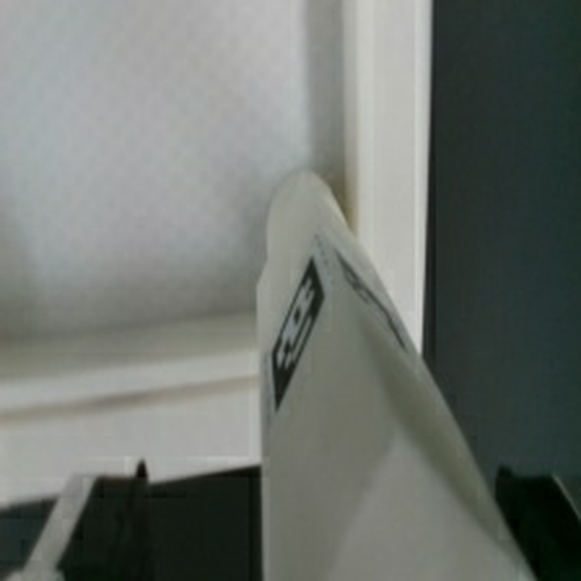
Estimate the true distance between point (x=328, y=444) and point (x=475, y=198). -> 147 millimetres
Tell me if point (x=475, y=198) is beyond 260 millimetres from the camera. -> No
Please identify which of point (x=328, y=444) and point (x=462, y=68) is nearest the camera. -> Point (x=328, y=444)
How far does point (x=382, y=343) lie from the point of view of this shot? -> 80 millimetres
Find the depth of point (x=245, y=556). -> 215 millimetres
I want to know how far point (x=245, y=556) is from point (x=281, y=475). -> 144 millimetres
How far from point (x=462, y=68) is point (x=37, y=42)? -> 175 millimetres
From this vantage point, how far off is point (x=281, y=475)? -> 85 millimetres
